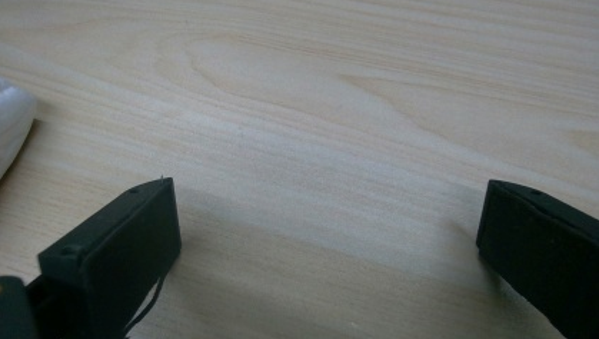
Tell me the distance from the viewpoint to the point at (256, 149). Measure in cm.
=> roughly 11.2 centimetres
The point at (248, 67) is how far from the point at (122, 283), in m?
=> roughly 0.096 metres
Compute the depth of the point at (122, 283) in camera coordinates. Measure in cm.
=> roughly 6.1 centimetres
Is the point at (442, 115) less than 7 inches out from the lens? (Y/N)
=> Y
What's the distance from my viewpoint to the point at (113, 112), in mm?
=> roughly 120 millimetres
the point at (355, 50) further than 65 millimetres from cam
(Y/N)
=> Y
